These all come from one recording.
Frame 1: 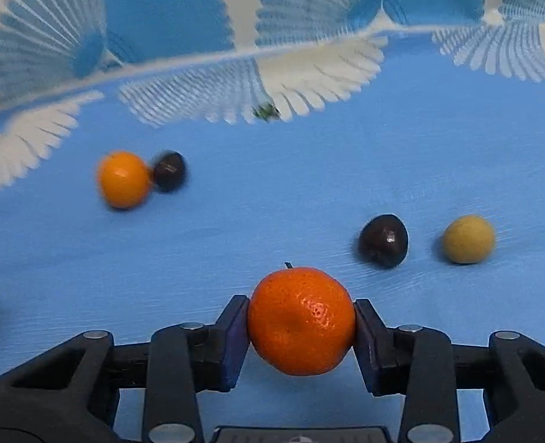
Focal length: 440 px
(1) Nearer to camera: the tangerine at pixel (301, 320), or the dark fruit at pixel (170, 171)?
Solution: the tangerine
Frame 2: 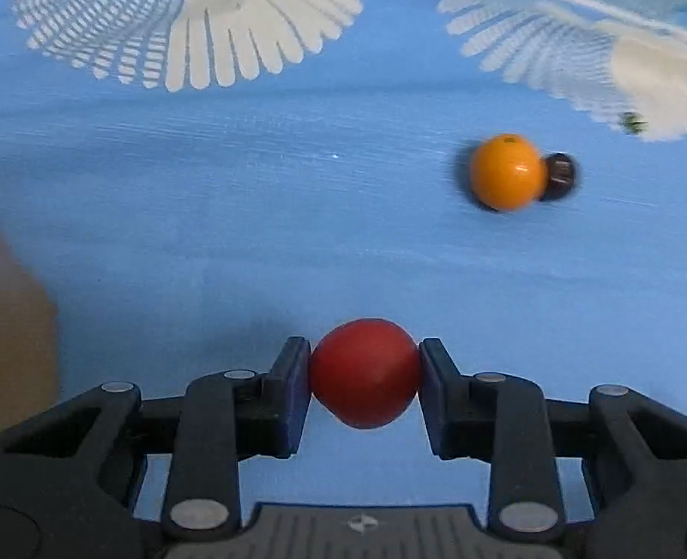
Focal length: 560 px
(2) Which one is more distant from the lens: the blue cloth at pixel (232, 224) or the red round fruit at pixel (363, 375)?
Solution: the blue cloth
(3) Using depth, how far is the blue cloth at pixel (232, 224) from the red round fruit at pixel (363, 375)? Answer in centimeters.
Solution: 14.1 cm
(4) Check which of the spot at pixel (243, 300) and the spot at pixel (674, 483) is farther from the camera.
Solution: the spot at pixel (243, 300)
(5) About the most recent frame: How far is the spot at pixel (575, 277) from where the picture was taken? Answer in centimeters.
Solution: 27.5 cm
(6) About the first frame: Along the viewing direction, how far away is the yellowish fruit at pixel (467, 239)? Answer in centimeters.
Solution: 21.4 cm
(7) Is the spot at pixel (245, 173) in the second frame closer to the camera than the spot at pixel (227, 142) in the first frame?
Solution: yes
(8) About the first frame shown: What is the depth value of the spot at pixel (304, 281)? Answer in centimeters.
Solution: 12.9 cm
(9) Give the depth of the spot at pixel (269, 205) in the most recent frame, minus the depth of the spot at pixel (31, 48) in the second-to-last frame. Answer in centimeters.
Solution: -12.9 cm
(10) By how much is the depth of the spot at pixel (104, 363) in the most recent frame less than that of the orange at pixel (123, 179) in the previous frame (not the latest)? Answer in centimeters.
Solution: 5.9 cm
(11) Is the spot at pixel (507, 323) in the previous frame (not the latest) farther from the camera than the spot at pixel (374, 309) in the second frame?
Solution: no
